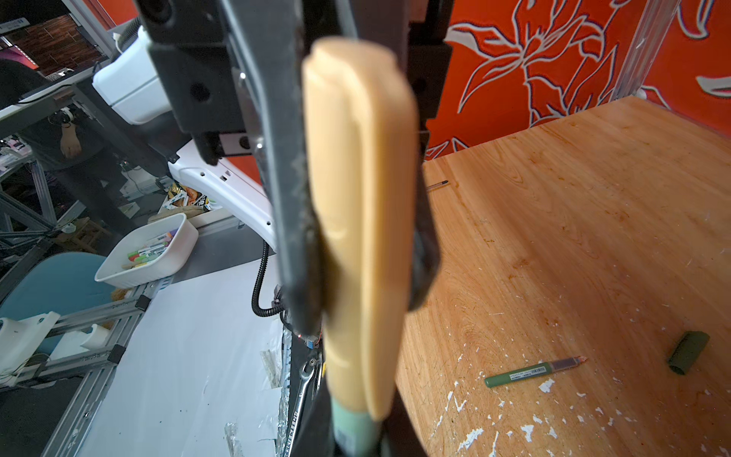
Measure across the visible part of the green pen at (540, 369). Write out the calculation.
Actual size ≈ 12.8 cm
Edges: (485, 382), (587, 359)
Apparent size = √((587 - 485)² + (382 - 359)²) = 105 px
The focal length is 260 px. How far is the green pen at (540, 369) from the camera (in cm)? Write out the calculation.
Distance from the camera = focal length × actual size / apparent size = 260 × 12.8 / 105 = 31.7 cm
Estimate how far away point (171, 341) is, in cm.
52.6
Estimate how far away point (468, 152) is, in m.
0.640
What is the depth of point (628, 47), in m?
0.570
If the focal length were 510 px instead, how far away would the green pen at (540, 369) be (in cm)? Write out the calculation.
Distance from the camera = focal length × actual size / apparent size = 510 × 12.8 / 105 = 62.2 cm
